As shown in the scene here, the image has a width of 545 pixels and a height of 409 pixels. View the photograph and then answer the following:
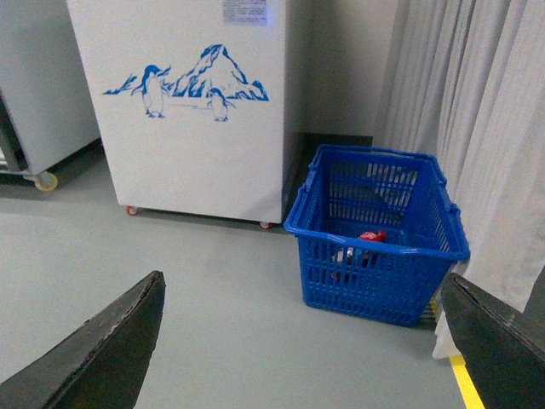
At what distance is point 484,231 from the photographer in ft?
1.799

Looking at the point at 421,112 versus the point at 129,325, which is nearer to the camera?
the point at 129,325

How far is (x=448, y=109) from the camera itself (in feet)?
2.568

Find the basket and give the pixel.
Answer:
(375, 234)

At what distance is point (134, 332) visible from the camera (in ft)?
0.268

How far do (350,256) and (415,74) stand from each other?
0.629 meters

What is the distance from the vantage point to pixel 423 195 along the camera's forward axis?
91.9cm

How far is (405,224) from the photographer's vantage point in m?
1.023

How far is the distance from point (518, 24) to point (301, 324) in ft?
2.208

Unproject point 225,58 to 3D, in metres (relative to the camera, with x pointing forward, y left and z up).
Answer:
(0.768, 0.108, 0.342)

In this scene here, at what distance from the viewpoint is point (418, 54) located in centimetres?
96.5

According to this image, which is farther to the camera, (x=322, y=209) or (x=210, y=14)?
(x=322, y=209)

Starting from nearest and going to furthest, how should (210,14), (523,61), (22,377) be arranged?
(22,377)
(523,61)
(210,14)

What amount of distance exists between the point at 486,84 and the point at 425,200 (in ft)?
1.134

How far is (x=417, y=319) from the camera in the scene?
0.737 meters

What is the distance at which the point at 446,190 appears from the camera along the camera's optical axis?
0.757 m

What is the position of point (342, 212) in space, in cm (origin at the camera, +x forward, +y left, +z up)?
(107.5, -22.2, -1.3)

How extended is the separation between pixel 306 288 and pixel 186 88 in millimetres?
557
